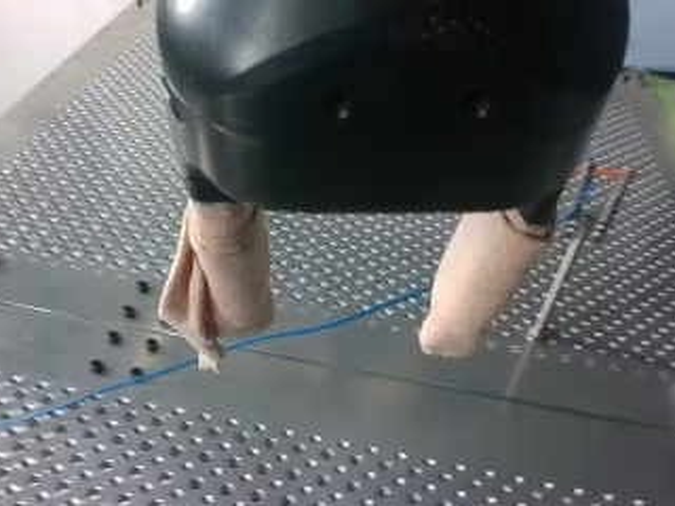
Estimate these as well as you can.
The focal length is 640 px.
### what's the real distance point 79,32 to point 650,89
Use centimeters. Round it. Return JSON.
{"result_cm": 129}

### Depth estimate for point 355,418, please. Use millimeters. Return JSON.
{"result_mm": 461}

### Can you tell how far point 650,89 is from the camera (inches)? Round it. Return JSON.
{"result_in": 39}

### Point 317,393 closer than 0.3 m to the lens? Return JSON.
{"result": false}

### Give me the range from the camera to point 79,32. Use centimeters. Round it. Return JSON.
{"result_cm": 158}

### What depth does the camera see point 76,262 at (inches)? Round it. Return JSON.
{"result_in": 22}

